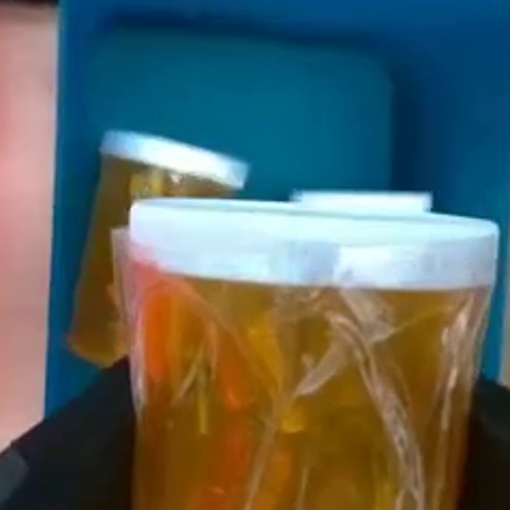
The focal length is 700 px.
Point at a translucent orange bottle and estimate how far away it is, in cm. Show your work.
Position in the image: (305, 442)
Edge pixels: (136, 424), (466, 424)
Size in pixels = 466 − 136 = 330 px
Physical size ≈ 3.9 cm
Distance = focal length × physical size ÷ size in pixels = 700 × 3.9 ÷ 330 = 8.3 cm
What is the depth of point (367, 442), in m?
0.077
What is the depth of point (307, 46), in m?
0.245
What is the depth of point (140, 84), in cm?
23.4
